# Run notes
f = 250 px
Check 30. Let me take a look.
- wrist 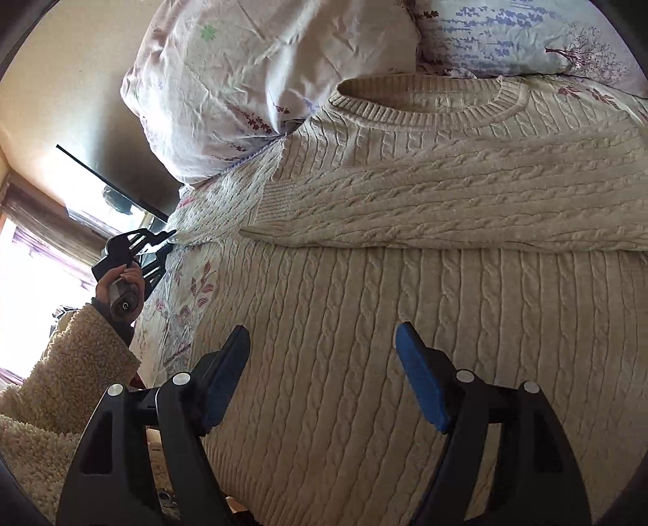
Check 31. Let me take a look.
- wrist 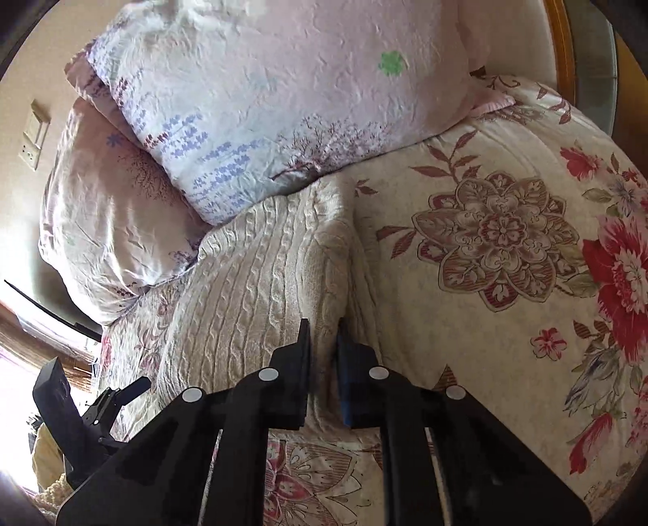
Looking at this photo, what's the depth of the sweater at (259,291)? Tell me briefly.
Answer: Looks like 18.5 centimetres.
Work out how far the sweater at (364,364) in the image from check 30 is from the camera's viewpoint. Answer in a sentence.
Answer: That's 15.1 centimetres.
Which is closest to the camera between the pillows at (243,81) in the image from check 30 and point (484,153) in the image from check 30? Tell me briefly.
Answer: Point (484,153) in the image from check 30, I think.
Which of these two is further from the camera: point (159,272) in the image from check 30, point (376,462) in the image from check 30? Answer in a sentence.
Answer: Point (159,272) in the image from check 30 is more distant.
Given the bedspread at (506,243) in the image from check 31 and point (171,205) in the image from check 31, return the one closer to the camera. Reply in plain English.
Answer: Should be the bedspread at (506,243) in the image from check 31.
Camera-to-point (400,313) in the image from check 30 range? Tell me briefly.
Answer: Somewhere near 15.2 centimetres.
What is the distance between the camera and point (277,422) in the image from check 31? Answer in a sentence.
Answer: The camera is 6.5 centimetres from point (277,422) in the image from check 31.
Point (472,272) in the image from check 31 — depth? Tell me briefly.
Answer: Depth: 15.6 centimetres.
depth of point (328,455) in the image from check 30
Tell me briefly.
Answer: Estimated at 13.5 centimetres.
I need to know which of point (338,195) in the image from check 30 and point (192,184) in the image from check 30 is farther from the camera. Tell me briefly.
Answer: Probably point (192,184) in the image from check 30.
